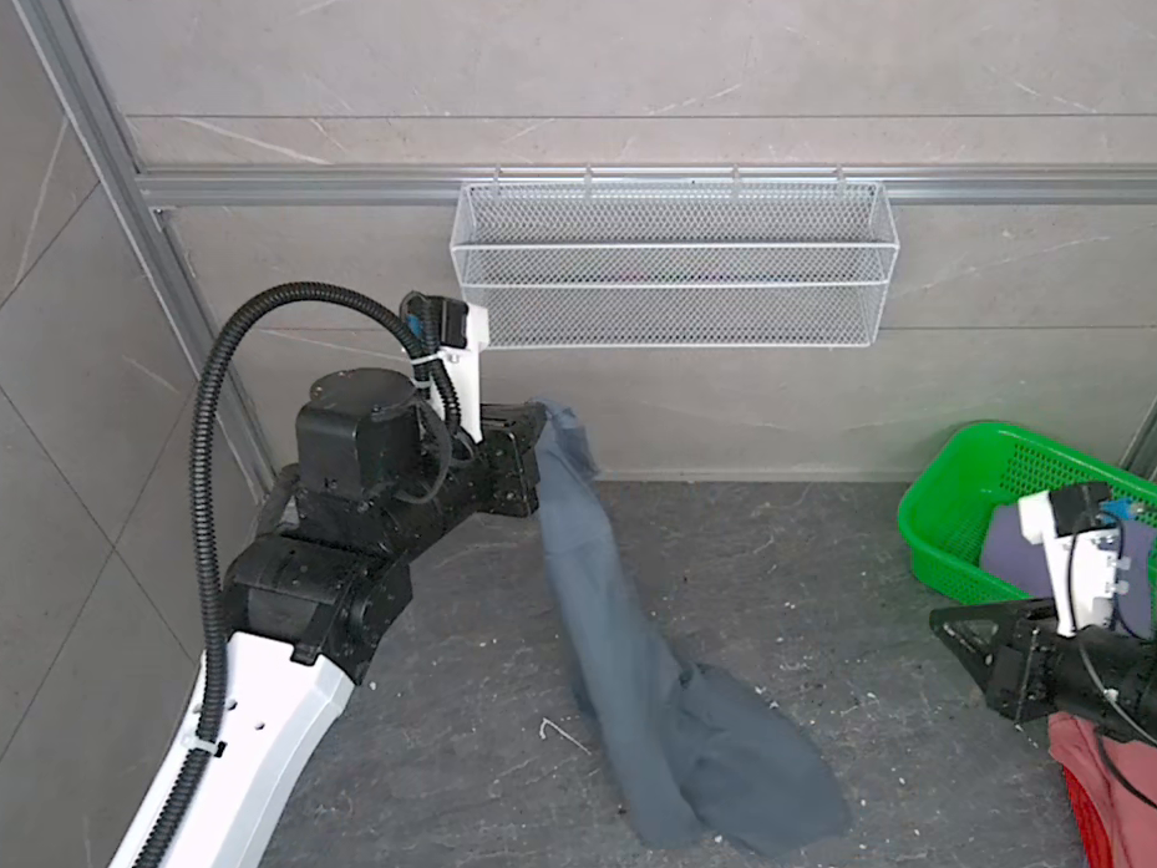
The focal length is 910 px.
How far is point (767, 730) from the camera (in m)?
0.974
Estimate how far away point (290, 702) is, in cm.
45.0
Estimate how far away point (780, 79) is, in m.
0.855
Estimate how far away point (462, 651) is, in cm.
106.1
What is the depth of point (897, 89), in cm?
86.7
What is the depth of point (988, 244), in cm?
100.6
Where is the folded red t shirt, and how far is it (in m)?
(1086, 807), 0.888 m
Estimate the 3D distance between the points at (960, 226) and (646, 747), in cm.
65.0
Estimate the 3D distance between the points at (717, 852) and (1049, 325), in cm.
71.8
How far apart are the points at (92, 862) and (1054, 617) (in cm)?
91.7
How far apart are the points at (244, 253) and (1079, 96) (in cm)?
87.8
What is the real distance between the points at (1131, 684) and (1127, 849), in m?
0.401
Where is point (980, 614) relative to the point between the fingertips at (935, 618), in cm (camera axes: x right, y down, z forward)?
1.3, -0.6, -5.4
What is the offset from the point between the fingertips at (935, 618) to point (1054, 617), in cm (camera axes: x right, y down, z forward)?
4.1, -0.7, -10.0
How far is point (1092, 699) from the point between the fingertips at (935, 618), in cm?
13.6
